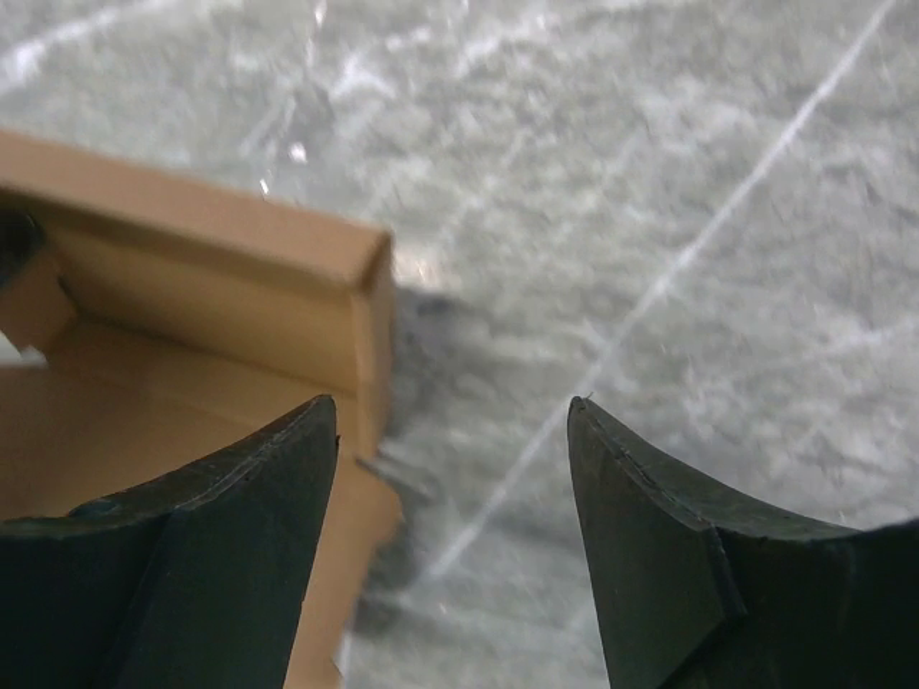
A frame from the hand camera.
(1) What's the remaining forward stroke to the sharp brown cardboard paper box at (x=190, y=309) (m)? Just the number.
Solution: 0.052
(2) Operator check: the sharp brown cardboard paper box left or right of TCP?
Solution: left
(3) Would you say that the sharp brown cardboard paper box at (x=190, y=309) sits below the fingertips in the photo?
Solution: no
